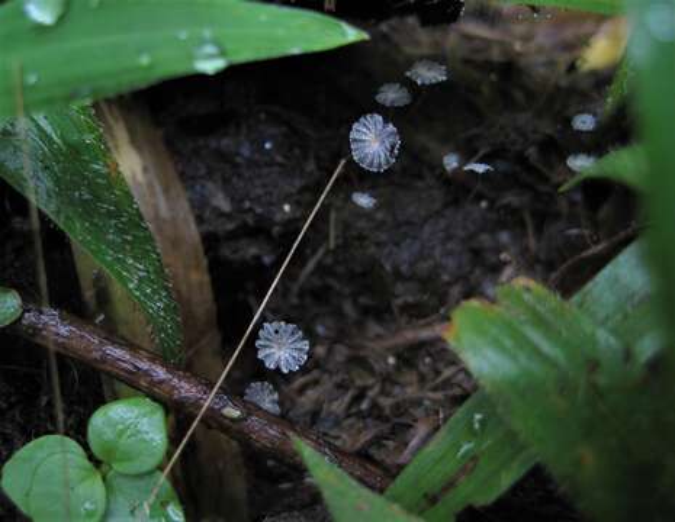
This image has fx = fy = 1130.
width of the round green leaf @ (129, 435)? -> 1.1 centimeters
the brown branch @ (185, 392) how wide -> 0.6 centimeters
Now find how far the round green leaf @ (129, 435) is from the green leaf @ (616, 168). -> 7.6 centimeters
